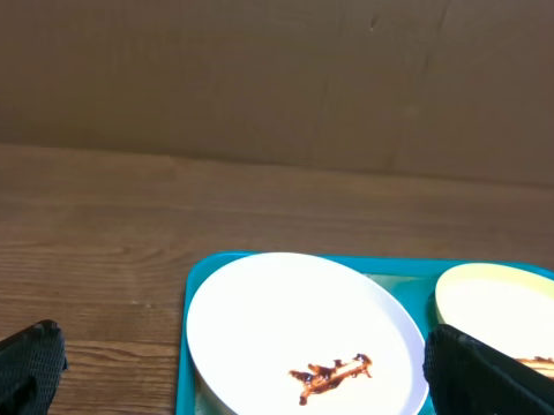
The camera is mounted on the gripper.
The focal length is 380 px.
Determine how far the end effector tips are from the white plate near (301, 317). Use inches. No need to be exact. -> 10
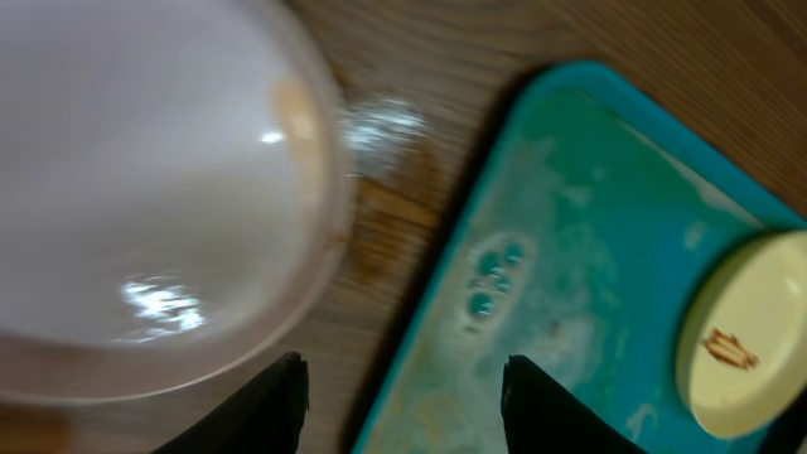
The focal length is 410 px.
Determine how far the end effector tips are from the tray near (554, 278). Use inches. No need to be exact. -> 8
